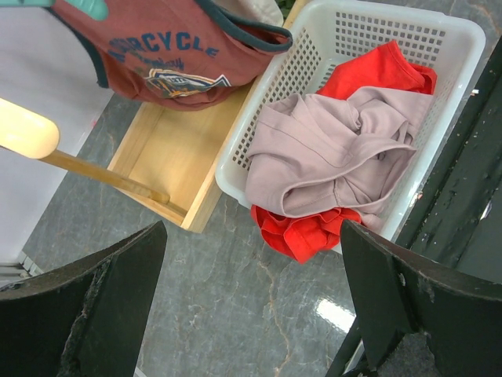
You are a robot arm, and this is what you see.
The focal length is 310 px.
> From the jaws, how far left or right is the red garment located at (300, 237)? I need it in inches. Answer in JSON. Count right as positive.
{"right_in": 2.2}
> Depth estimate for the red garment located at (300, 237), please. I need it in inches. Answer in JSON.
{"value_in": 14.7}
